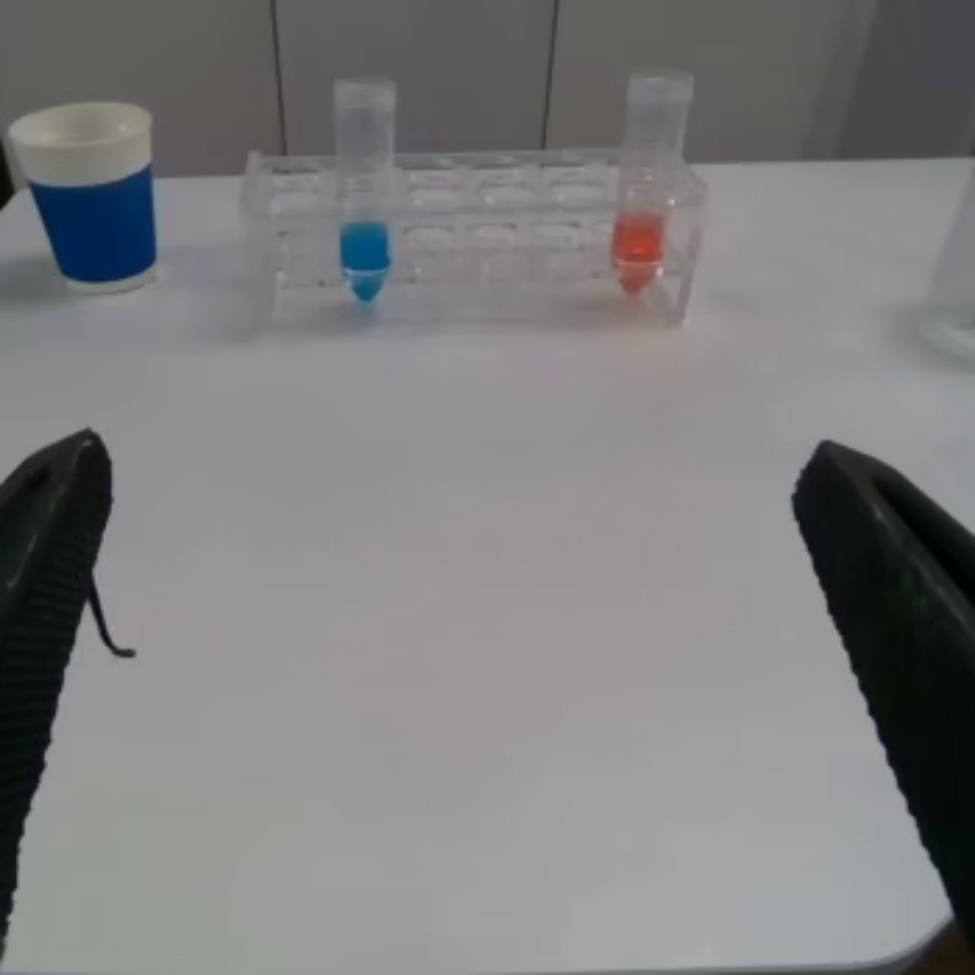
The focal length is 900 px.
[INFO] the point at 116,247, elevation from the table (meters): 0.028
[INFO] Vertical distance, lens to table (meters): 0.247
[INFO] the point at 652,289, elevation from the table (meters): 0.015
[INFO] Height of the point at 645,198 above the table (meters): 0.063
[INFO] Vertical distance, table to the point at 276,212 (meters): 0.057
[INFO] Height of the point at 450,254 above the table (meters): 0.038
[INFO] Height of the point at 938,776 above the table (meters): 0.171
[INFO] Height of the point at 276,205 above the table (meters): 0.057
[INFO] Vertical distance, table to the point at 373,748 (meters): 0.000
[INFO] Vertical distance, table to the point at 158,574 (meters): 0.000
